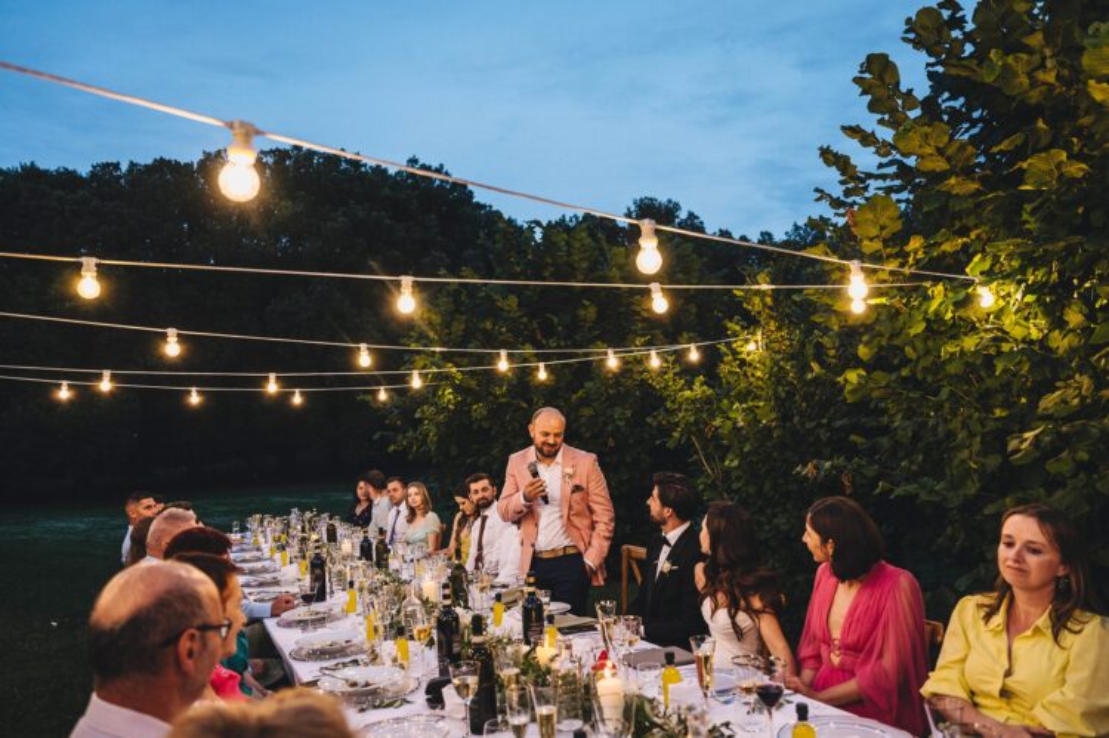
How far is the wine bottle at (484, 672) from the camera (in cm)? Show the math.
Endpoints: (481, 615), (481, 734)
Physical size: about 35.3 cm
Apparent size = 734 - 615 = 119 px
Focal length: about 810 px
Distance from the camera = focal length * physical size / apparent size = 810 * 35.3 / 119 = 240.3 cm
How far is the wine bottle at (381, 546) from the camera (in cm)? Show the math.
Endpoints: (382, 530), (382, 569)
Physical size: about 26.1 cm
Apparent size = 569 - 530 = 39 px
Distance from the camera = focal length * physical size / apparent size = 810 * 26.1 / 39 = 542.1 cm
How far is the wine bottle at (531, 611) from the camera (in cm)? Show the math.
Endpoints: (530, 575), (533, 645)
Physical size: about 26.5 cm
Apparent size = sqrt((533 - 530)^2 + (645 - 575)^2) = 70 px
Distance from the camera = focal length * physical size / apparent size = 810 * 26.5 / 70 = 306.6 cm
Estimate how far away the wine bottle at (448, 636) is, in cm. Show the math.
Endpoints: (443, 583), (448, 677)
Physical size: about 34.0 cm
Apparent size = sqrt((448 - 443)^2 + (677 - 583)^2) = 94 px
Distance from the camera = focal length * physical size / apparent size = 810 * 34.0 / 94 = 293.0 cm
